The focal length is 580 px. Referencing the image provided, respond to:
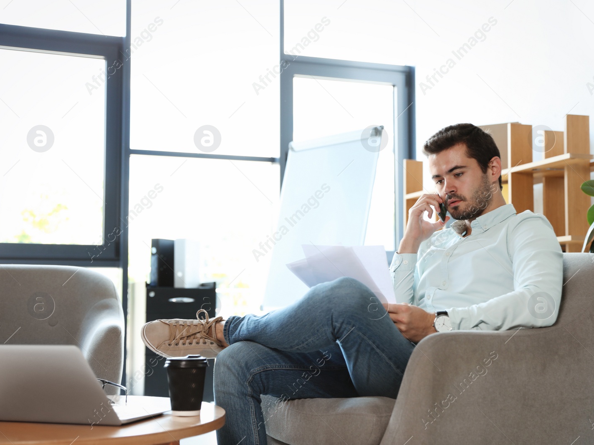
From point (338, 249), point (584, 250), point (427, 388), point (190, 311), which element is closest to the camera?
point (427, 388)

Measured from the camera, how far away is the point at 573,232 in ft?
7.55

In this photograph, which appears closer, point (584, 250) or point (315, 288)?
point (315, 288)

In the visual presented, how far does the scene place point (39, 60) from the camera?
3378 millimetres

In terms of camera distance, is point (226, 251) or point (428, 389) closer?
point (428, 389)

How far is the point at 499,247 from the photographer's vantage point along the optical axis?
5.32 feet

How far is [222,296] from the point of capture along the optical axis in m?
3.58

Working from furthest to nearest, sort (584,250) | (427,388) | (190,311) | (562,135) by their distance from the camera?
(190,311) → (562,135) → (584,250) → (427,388)

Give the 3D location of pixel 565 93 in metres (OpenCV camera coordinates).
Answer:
(1.19, -0.57, 2.56)

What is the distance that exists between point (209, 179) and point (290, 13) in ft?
3.99

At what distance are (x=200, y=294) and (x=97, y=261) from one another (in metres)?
0.67

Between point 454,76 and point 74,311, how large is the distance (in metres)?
2.48

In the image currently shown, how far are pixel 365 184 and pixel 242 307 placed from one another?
3.74 ft

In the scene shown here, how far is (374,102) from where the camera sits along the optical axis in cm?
402

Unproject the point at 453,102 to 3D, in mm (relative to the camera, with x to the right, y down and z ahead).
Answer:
(935, -718, 3447)

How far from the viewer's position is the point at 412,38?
12.5 feet

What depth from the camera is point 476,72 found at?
10.6 feet

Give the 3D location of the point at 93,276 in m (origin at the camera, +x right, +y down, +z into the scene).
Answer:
(-0.81, 0.21, 2.27)

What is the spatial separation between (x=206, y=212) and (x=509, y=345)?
2.55m

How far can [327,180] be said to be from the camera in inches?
129

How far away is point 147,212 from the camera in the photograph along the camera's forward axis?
11.3 feet

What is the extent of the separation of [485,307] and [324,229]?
1819 mm
